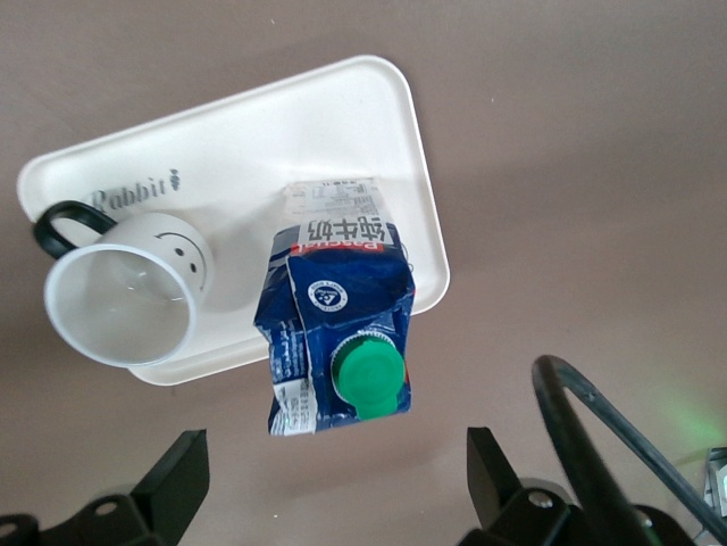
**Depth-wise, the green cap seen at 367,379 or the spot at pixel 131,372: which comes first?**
Closer: the green cap seen at 367,379

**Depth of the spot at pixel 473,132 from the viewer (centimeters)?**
It's roughly 35.4 cm from the lens.

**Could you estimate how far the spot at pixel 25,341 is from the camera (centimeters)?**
I'd estimate 38.8 cm.

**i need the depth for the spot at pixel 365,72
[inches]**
Maybe 12.6 in.

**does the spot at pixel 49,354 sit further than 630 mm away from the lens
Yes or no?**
no

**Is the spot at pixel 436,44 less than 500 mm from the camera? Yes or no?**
yes

